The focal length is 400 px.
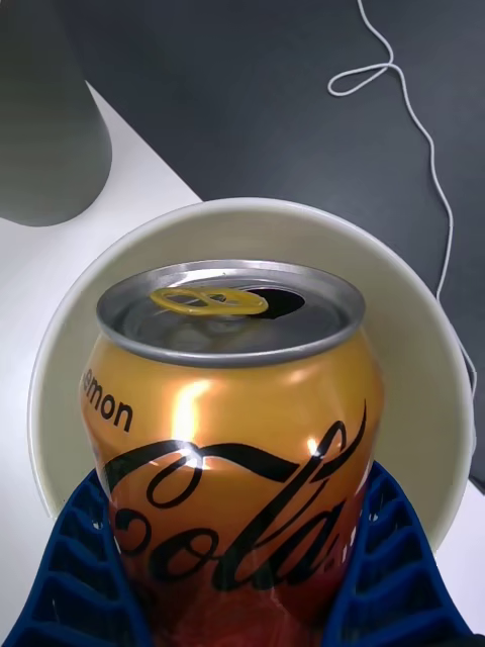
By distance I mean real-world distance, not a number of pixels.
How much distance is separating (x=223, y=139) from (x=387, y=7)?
1.011ft

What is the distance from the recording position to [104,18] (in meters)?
0.510

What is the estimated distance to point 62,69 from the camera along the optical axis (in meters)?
0.296

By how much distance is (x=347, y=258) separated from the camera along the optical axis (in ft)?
0.680

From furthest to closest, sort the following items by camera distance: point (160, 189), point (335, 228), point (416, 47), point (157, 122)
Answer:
point (416, 47)
point (157, 122)
point (160, 189)
point (335, 228)

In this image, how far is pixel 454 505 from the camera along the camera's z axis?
177 millimetres

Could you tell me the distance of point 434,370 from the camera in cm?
20.3

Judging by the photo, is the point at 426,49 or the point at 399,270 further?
the point at 426,49

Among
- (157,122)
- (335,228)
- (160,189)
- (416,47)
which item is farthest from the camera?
(416,47)

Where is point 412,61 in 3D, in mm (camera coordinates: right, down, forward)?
(237, -361, 533)

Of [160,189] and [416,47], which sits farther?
[416,47]

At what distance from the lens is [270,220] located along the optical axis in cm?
20.1

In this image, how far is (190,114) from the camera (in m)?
0.498

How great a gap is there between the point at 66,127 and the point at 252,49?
0.326 meters

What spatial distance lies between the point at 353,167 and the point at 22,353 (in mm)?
455

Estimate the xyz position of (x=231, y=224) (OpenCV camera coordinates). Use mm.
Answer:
(-3, -53, 205)

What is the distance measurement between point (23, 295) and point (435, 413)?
418 mm

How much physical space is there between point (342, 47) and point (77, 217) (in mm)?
422

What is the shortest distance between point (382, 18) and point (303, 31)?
113mm

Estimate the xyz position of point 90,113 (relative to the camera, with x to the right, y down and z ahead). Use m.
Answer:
(-0.137, -0.198, 0.365)

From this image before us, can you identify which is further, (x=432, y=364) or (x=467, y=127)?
(x=467, y=127)

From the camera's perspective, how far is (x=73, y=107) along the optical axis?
1.070ft

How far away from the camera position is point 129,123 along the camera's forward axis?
0.461 meters
